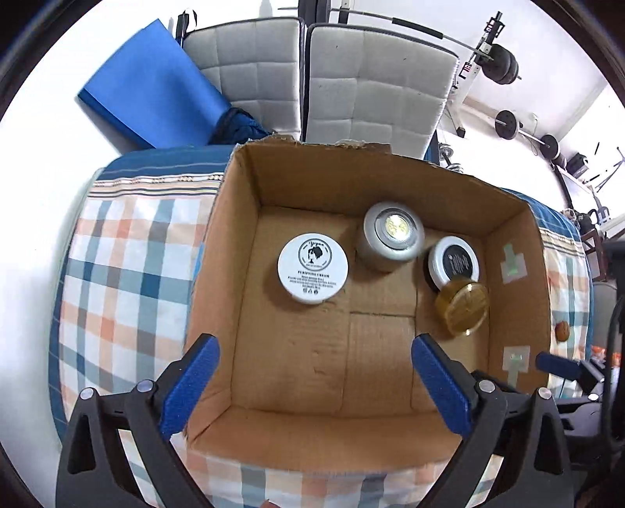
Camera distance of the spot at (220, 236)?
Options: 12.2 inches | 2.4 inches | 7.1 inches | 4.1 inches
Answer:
7.1 inches
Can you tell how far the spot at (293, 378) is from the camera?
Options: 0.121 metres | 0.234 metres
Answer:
0.234 metres
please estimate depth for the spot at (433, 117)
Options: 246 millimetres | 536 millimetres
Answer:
536 millimetres
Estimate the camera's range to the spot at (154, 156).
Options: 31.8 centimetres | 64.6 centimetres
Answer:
31.8 centimetres
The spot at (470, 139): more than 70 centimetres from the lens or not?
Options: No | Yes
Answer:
Yes
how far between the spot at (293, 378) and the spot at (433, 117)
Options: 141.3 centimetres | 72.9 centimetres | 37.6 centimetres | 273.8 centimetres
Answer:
72.9 centimetres
